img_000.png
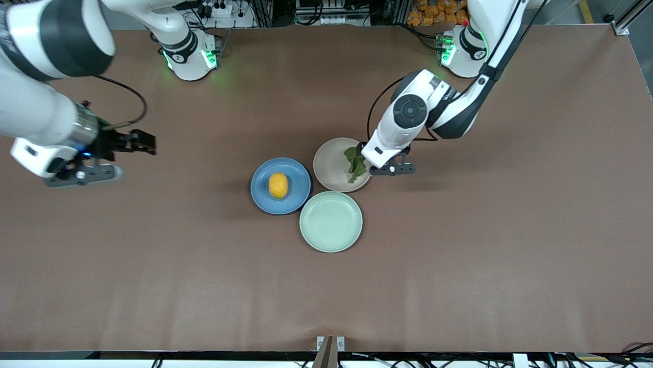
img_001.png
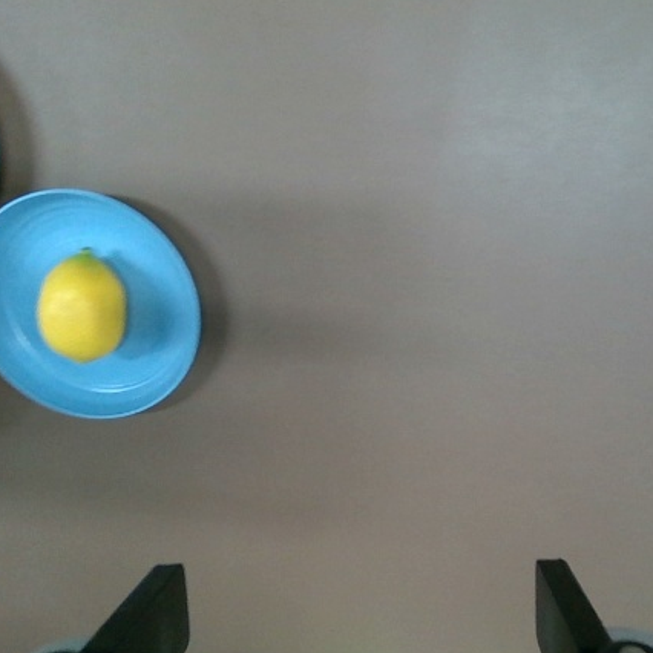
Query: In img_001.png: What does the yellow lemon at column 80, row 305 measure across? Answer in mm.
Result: 69 millimeters
